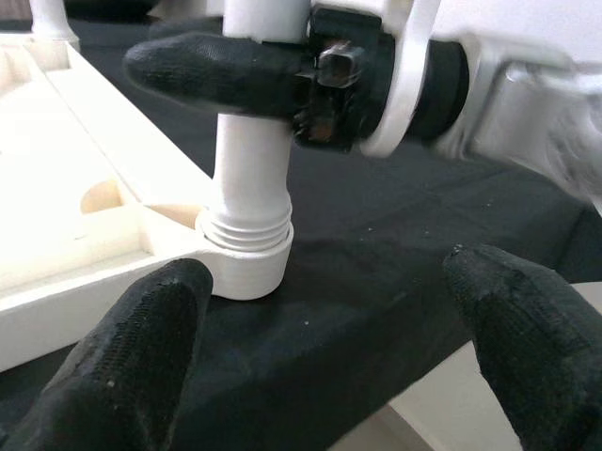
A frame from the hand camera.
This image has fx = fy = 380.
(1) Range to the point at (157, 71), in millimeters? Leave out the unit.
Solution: 146
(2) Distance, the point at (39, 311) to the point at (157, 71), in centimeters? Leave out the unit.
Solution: 11.5
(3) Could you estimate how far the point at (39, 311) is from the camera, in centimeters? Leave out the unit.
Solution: 16.7
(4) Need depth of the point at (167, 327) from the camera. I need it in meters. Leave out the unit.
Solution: 0.074
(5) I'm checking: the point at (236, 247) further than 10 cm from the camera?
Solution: Yep.
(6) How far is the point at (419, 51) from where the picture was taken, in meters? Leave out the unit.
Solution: 0.150
